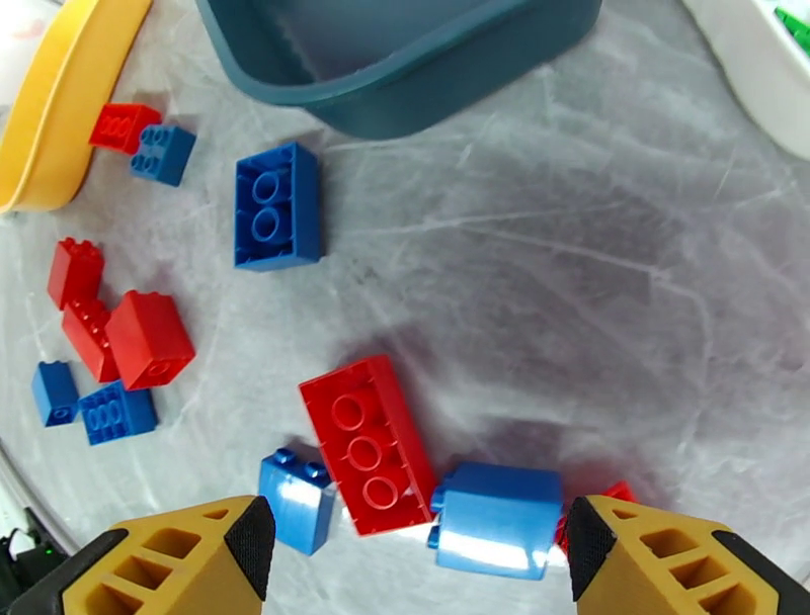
For the blue lego @ (499, 513), the stationary target, which direction must the red lego @ (375, 457) be moved horizontally in the image?
[A] left [B] right
B
The blue brick @ (276, 234) is the destination. Which way should the blue lego @ (499, 513) be pushed: left or right?
[A] left [B] right
A
